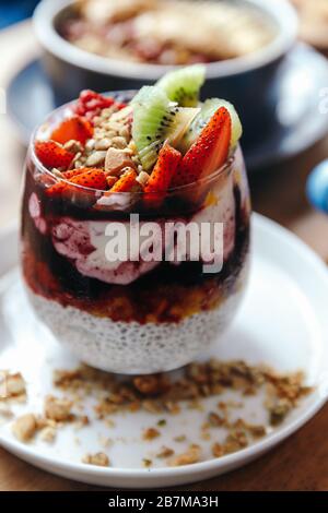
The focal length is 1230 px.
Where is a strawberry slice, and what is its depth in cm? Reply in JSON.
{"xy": [206, 151], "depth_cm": 48.2}
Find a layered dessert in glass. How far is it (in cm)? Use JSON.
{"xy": [138, 225], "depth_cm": 47.6}
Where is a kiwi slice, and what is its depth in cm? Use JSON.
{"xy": [157, 122], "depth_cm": 48.5}
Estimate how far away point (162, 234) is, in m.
0.48
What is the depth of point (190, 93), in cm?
52.3
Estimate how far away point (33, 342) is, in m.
0.56
